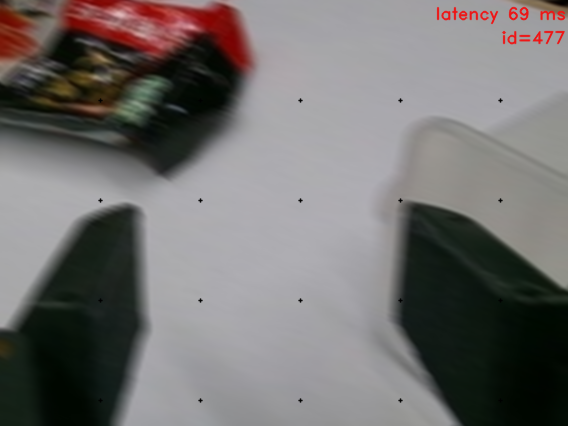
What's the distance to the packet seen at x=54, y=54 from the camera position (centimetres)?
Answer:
31.3 cm
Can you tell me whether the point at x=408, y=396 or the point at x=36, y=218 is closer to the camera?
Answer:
the point at x=408, y=396
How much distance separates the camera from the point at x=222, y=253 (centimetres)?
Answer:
22.2 cm
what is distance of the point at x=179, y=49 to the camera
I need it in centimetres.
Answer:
29.4 cm
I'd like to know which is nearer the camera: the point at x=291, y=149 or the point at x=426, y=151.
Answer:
the point at x=426, y=151
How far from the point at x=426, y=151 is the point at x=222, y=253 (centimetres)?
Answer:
11.4 cm
